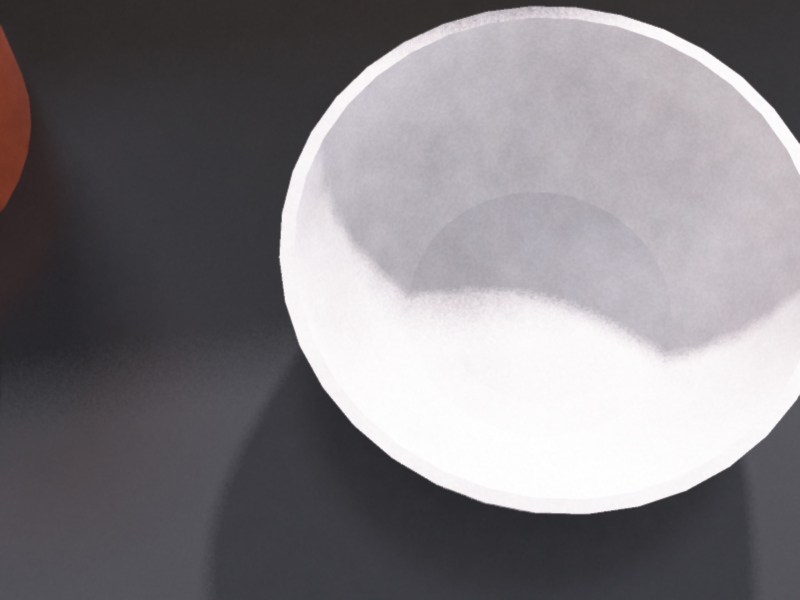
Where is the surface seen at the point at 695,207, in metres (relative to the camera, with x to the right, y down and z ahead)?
(0.069, -0.022, 0.350)

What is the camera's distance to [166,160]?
371 mm

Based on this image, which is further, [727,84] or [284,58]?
[284,58]

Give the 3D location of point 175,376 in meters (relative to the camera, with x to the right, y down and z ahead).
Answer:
(-0.052, 0.018, 0.350)

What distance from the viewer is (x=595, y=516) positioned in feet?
1.109

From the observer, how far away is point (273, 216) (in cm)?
36.6

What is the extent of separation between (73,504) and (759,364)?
0.155 metres

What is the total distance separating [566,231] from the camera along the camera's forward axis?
0.360m

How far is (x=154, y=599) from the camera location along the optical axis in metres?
0.330

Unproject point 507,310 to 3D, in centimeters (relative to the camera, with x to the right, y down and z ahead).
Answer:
(2.5, 0.2, 35.2)

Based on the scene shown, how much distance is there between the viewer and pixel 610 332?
35.0 centimetres

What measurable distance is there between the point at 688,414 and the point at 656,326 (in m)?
0.028

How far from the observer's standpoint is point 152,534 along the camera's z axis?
0.336m

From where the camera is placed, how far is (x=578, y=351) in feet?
1.144

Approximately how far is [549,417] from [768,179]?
0.072 meters

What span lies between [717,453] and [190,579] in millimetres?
118

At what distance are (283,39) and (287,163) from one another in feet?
0.117

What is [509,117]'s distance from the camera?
1.168 ft

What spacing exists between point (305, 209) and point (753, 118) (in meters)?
0.101

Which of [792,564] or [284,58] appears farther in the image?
[284,58]
